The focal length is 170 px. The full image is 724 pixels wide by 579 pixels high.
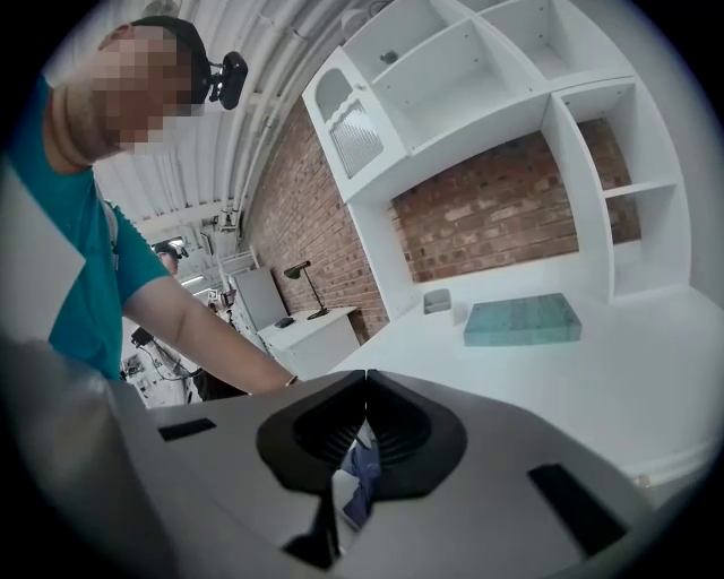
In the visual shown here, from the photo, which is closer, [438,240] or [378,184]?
[378,184]

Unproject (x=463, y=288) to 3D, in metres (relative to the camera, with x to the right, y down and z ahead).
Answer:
(0.384, 0.008, 0.607)

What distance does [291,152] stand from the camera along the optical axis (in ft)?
3.90

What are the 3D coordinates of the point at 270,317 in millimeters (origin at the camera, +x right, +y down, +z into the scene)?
(-1266, 414, 2147)

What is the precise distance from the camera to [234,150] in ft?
3.68

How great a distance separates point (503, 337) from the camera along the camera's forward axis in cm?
29.1

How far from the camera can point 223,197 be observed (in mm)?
1672

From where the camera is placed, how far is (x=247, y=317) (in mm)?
1998

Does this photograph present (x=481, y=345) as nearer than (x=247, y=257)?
Yes

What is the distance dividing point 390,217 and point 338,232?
17.23 inches

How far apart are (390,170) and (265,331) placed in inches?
71.28

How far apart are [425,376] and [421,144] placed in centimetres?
71.1

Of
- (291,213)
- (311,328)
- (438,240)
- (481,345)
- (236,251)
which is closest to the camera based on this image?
(481,345)

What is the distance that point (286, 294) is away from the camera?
2.29 m

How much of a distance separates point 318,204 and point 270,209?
1008 mm

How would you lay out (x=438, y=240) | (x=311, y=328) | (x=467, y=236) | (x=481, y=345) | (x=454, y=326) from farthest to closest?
1. (x=311, y=328)
2. (x=438, y=240)
3. (x=467, y=236)
4. (x=454, y=326)
5. (x=481, y=345)

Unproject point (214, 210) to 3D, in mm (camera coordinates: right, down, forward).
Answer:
(-2505, -1277, 2182)

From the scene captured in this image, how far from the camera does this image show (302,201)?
51.51 inches

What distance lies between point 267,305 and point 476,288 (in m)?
2.36

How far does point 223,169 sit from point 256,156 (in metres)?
0.83

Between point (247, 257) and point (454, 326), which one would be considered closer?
point (454, 326)

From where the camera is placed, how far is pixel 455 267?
0.72m

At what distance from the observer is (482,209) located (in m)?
0.56
